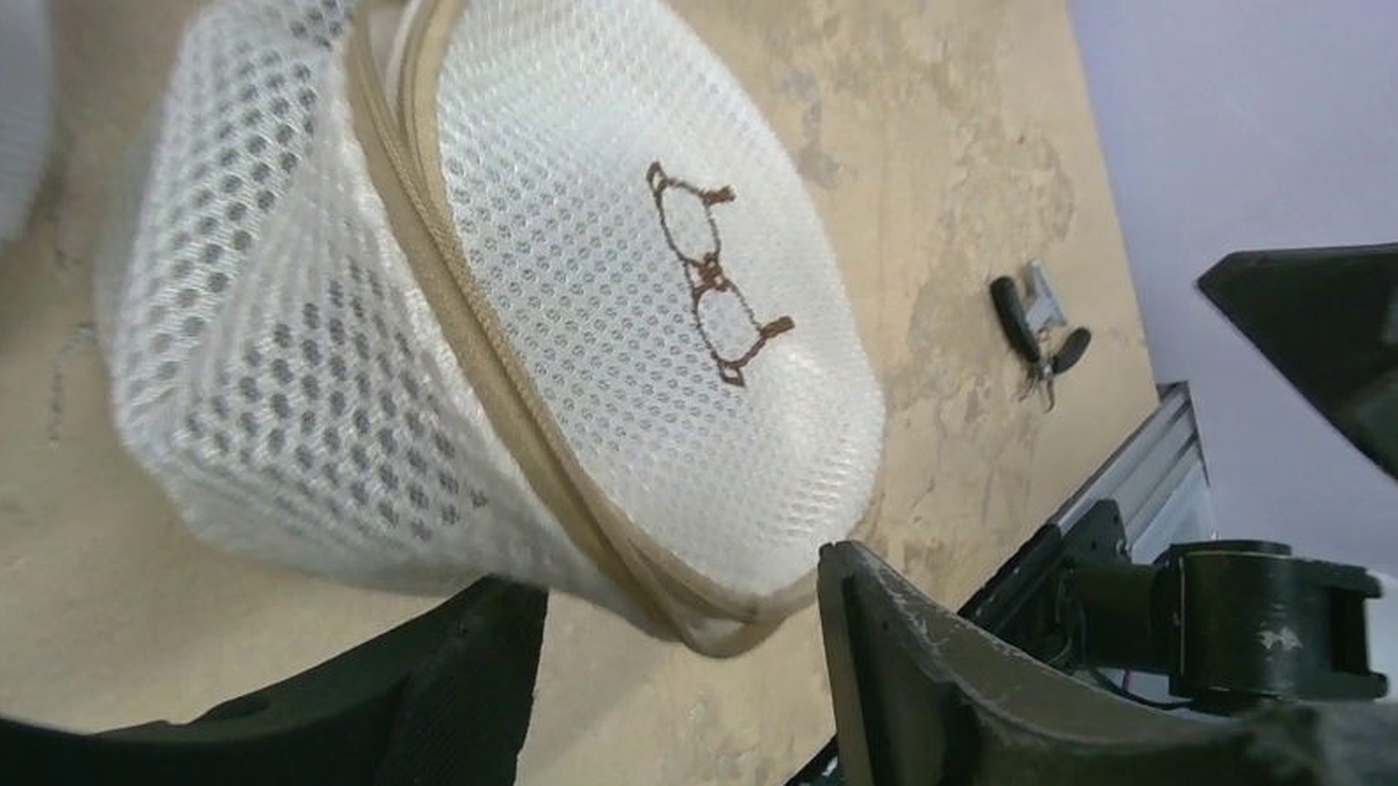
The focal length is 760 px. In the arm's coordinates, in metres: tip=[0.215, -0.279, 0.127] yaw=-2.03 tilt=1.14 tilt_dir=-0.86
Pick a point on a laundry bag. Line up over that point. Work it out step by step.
Laundry bag: at (483, 344)
Going straight down, the gripper lands at: (689, 558)
Offset right in the picture ≈ -0.052 m
Offset up in the picture ≈ 0.029 m
Picture right, in the arm's axes = (cos(yaw), sin(yaw)) = (cos(-2.03), sin(-2.03)) = (-0.443, -0.896)
Picture up, in the arm's axes = (-sin(yaw), cos(yaw)) = (0.896, -0.443)
Move = offset right × picture right + offset up × picture up = -0.052 × (-0.443, -0.896) + 0.029 × (0.896, -0.443) = (0.049, 0.034) m
New position = tip + move = (0.215, -0.279) + (0.049, 0.034) = (0.264, -0.245) m
Length of the move = √(0.049² + 0.034²) = 0.060 m
Lined up to begin with (within 0.02 m)? 0.060 ≥ 0.02, so no
